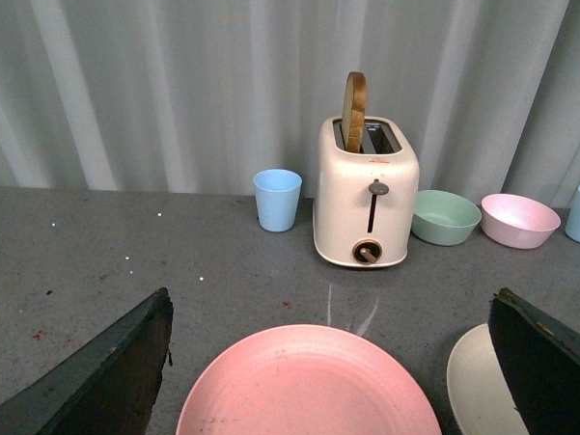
**Question:** How far away from the viewer does the surface at x=286, y=306 sit, in mm? No need to be exact.
**Answer:** about 493mm

**Question:** How far away from the viewer does the surface at x=525, y=71 sit, in mm? No need to be exact.
**Answer:** about 595mm

**Question:** How far away from the viewer does the surface at x=321, y=67 sit, in mm? No need to be exact.
**Answer:** about 636mm

